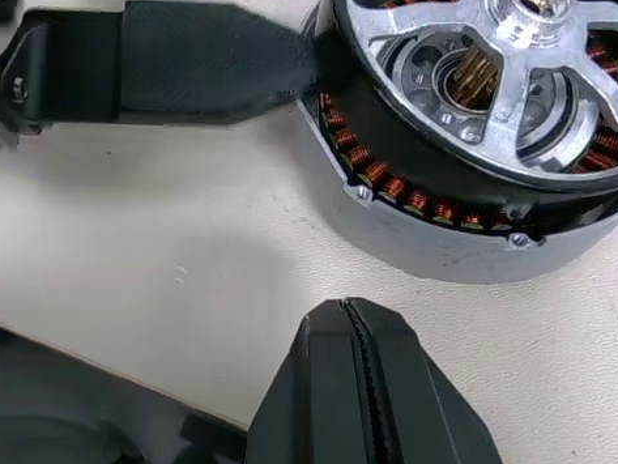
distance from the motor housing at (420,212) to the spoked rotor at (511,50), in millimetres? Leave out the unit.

47

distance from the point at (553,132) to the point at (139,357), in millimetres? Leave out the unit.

116

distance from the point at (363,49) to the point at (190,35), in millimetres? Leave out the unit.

39

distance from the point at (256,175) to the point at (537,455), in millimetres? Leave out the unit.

103

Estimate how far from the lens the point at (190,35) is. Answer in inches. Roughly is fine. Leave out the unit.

5

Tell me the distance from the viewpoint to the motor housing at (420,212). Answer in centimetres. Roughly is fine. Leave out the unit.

12

